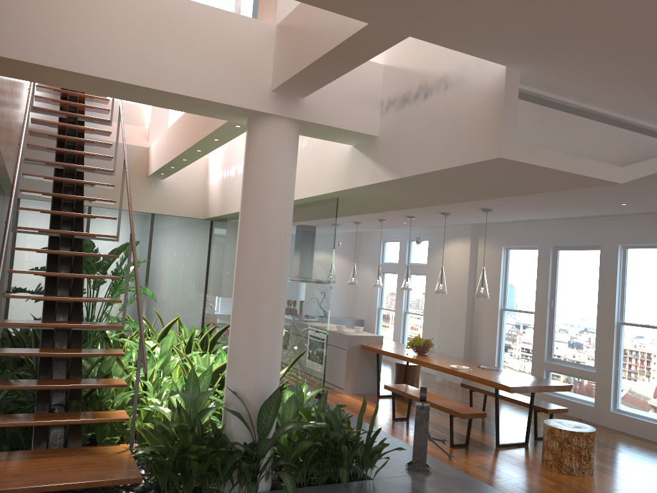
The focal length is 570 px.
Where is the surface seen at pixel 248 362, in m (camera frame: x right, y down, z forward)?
(-0.47, 0.68, 3.32)

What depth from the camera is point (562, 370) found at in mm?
7935

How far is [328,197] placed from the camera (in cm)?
451

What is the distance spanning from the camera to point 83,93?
6818 millimetres

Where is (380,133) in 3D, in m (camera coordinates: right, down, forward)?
(0.34, -0.73, 3.68)

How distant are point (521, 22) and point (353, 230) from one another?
840cm

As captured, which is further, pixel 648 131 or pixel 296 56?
pixel 648 131

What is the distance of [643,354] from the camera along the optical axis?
275 inches

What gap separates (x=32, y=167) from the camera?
6.60 m

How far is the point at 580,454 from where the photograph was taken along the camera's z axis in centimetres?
520

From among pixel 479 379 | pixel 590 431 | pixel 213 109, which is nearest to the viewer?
pixel 213 109

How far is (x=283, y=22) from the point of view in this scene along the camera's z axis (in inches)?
129

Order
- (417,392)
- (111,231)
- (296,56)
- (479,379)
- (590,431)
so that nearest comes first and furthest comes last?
(296,56)
(590,431)
(479,379)
(417,392)
(111,231)

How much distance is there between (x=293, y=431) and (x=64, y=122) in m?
4.50

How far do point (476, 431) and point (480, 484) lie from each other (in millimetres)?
2968

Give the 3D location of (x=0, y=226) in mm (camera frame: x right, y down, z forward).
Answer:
(-3568, -220, 6186)

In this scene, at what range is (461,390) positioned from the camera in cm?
902

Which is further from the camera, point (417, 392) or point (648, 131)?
point (417, 392)

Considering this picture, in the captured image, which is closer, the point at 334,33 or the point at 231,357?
the point at 334,33

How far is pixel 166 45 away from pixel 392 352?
5.41 metres

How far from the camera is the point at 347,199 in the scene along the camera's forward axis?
4537mm

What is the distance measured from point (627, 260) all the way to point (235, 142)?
518 centimetres

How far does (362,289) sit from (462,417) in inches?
289
